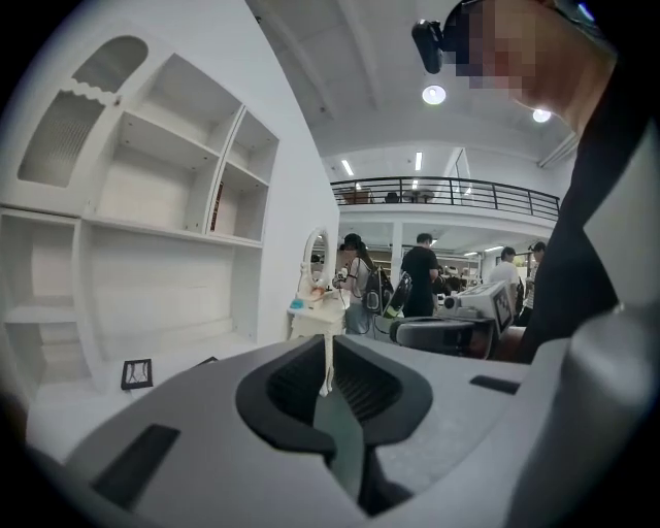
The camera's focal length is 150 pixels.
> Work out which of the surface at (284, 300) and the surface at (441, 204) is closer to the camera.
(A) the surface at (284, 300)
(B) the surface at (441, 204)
A
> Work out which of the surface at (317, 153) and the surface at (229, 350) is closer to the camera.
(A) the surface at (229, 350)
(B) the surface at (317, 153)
A
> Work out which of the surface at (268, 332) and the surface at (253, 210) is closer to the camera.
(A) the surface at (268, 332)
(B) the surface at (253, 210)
B
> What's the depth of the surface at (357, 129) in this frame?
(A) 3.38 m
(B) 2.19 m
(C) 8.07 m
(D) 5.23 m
A
